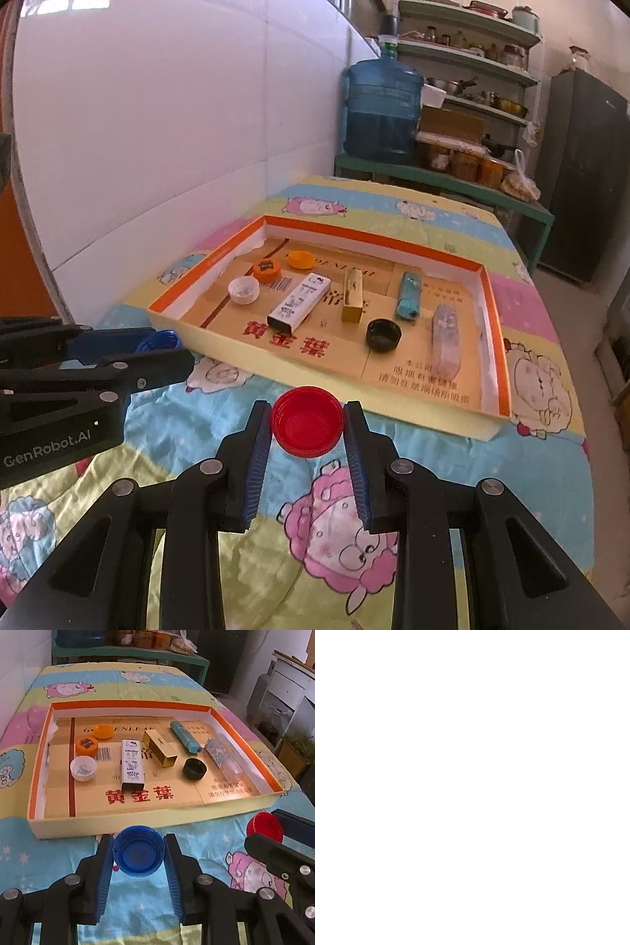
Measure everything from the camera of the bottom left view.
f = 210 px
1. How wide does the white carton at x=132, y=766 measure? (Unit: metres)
That'd be about 0.026 m.
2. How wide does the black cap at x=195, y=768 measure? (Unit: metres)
That'd be about 0.030 m.
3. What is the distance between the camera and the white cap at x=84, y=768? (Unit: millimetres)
235 mm.
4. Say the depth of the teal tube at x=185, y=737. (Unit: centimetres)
I'd say 30.2 cm.
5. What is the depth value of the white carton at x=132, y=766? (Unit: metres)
Maybe 0.243 m.
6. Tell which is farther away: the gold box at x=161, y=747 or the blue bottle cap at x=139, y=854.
The gold box, it's more distant.
